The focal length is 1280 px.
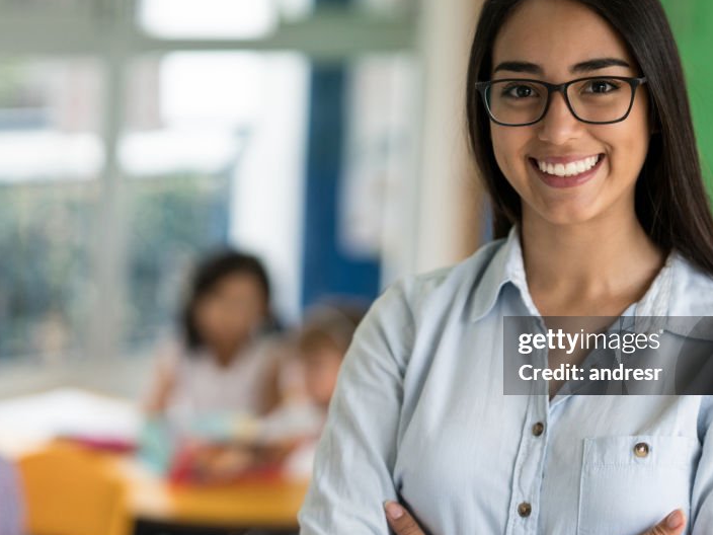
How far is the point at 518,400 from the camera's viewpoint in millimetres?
1324

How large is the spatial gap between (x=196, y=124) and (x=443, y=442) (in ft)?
12.0

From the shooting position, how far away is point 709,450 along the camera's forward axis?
124 cm

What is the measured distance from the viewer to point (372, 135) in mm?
5303

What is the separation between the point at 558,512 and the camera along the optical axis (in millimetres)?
1272

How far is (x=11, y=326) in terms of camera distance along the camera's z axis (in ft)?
14.7

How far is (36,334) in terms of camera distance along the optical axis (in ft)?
14.9

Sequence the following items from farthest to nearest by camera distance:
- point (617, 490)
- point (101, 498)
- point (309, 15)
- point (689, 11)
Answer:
point (309, 15) → point (689, 11) → point (101, 498) → point (617, 490)

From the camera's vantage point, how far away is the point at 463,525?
4.27 ft

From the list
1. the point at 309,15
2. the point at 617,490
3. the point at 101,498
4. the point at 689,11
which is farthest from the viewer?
the point at 309,15

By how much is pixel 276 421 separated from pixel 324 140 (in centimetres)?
193

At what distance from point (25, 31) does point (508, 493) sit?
3395 millimetres

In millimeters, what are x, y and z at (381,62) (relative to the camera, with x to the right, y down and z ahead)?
(101, -838, 5222)

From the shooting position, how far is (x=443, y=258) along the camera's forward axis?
17.1 ft

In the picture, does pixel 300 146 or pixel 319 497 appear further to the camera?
pixel 300 146

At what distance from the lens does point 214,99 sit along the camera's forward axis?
192 inches

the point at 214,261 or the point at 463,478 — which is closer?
the point at 463,478

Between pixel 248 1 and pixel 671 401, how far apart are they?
3.80 meters

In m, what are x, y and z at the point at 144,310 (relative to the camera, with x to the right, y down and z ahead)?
(-0.79, 0.16, 4.80)

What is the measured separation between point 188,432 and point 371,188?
7.01 ft

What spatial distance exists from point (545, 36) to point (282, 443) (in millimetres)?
2265

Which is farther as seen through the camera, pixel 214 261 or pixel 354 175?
pixel 354 175

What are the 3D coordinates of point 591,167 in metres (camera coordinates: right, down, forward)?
(0.24, -0.10, 1.29)
